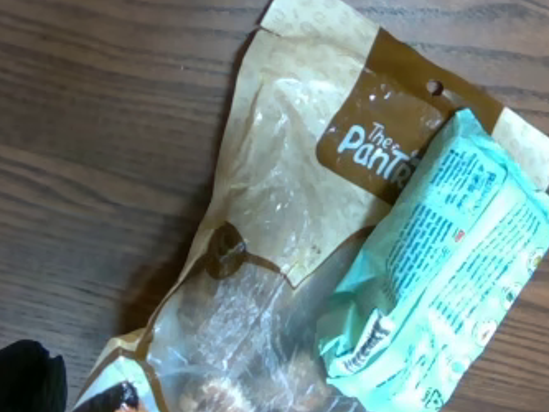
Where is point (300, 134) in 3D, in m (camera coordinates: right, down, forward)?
(0.011, -0.028, 0.209)

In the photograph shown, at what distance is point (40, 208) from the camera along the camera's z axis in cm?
23.1

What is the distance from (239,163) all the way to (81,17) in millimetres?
83

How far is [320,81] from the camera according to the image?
21.2cm

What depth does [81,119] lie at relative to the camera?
22.1 centimetres

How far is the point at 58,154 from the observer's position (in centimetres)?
22.5

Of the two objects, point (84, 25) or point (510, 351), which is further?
point (510, 351)

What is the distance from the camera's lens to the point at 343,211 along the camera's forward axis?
0.723 feet

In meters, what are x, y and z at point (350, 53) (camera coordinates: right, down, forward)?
(0.032, -0.063, 0.219)

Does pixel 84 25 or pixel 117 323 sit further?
pixel 117 323

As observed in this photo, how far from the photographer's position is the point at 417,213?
20.9 cm

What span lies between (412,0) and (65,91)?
147mm

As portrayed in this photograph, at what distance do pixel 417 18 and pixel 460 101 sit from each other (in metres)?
0.040

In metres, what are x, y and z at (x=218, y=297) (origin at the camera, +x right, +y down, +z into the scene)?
(-0.021, 0.035, 0.213)

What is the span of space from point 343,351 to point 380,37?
0.129 metres

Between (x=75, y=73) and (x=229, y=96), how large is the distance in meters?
0.061

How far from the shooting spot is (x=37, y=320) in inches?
9.72

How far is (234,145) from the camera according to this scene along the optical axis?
22.3 centimetres

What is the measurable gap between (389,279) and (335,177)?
0.151 feet

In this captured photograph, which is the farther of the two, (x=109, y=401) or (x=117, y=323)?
(x=117, y=323)

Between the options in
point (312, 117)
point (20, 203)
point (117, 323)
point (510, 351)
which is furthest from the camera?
point (510, 351)

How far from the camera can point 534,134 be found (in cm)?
23.8

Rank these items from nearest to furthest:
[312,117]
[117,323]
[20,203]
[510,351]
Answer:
1. [312,117]
2. [20,203]
3. [117,323]
4. [510,351]
